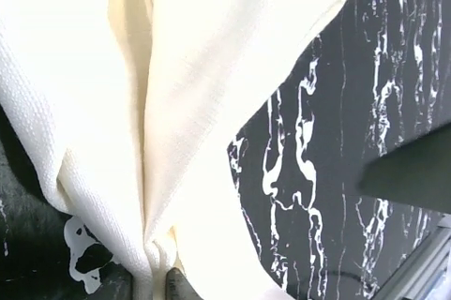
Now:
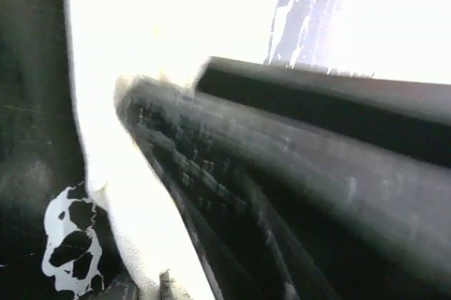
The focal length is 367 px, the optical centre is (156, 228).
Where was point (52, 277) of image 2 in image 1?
[81, 282]
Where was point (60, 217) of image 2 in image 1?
[78, 233]
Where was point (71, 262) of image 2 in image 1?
[97, 270]
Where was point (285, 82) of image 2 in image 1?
moved
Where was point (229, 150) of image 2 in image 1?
moved
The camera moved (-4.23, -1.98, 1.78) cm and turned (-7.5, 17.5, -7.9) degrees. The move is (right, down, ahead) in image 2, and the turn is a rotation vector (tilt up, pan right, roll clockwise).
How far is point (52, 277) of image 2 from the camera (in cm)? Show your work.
In image 1: (81, 282)
Lens distortion: small
With the camera's turn undone = (81, 282) rotated by (7.5, -17.5, 7.9) degrees = (-51, 217)
Shift in x = -51 − 52 = -103 px
Pixels from centre = -51 − 156 = -207 px
Depth = (focal length × move right − pixels from centre × move ahead) / shift = (367 × (-4.23) − (-207) × 1.78) / (-103) = (-1552.41 − (-368.46)) / (-103) = -1183.95 / (-103) = 11.5 cm
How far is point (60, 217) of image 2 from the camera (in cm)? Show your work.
In image 1: (78, 233)
Lens distortion: small
With the camera's turn undone = (78, 233) rotated by (7.5, -17.5, 7.9) degrees = (-49, 161)
Shift in x = -49 − 60 = -109 px
Pixels from centre = -49 − 156 = -205 px
Depth = (focal length × move right − pixels from centre × move ahead) / shift = (367 × (-4.23) − (-205) × 1.78) / (-109) = (-1552.41 − (-364.9)) / (-109) = -1187.51 / (-109) = 10.9 cm
